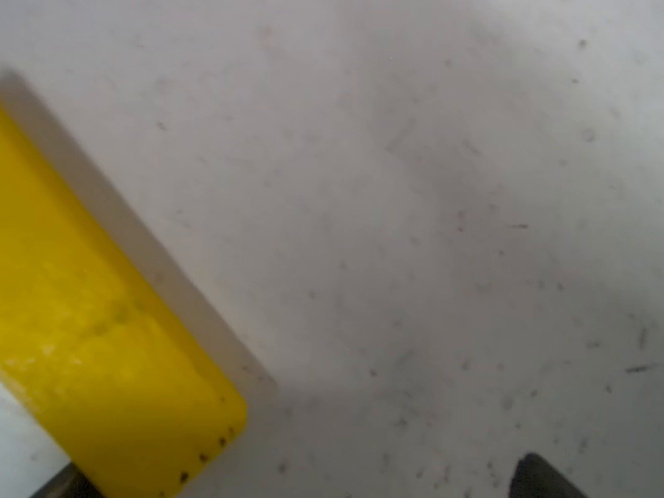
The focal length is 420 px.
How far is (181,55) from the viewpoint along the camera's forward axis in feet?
0.315

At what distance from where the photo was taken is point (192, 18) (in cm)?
9.6

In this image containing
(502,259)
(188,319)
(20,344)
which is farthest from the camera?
(502,259)

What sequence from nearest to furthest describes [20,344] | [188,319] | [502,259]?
[20,344] → [188,319] → [502,259]

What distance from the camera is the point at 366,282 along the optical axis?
110 millimetres

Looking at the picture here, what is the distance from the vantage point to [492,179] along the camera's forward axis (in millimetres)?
118

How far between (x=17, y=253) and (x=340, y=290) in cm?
7.1

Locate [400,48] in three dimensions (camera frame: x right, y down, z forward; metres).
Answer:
(0.018, -0.049, 0.110)

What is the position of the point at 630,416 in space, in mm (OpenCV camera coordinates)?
(89, 47, 131)

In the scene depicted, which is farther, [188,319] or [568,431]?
[568,431]

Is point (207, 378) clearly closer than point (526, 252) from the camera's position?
Yes

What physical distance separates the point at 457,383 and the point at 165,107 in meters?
0.100

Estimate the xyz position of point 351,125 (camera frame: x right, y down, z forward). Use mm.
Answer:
(5, -30, 107)

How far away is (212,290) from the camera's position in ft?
0.328

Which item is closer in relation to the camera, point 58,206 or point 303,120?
point 58,206

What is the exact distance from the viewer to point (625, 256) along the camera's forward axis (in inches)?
5.11

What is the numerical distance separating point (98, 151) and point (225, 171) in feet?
0.094

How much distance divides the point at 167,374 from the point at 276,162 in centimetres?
5.2

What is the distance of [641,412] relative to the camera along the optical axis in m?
0.133

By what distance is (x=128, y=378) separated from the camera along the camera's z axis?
0.273ft

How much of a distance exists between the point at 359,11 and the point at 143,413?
0.334ft

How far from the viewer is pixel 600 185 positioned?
12.7 centimetres

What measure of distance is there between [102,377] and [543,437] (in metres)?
0.118
